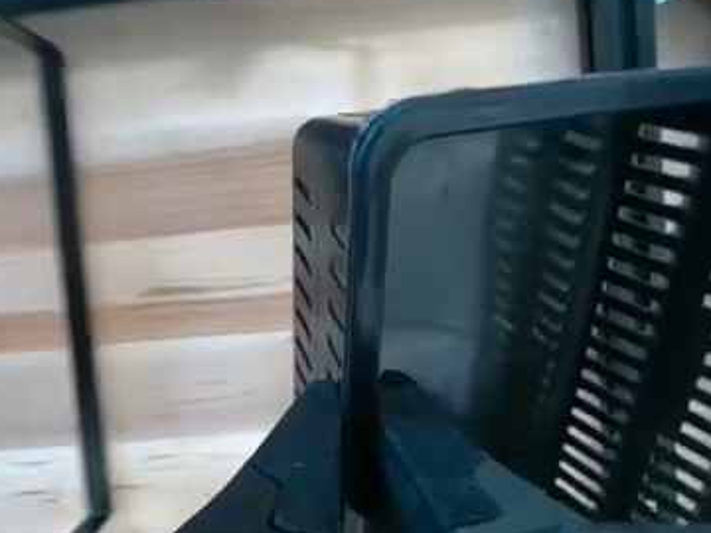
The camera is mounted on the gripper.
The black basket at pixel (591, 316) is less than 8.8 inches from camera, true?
yes
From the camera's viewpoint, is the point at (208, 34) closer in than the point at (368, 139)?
no
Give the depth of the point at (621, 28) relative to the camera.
10 inches, roughly.
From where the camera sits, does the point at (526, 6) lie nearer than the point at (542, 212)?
no
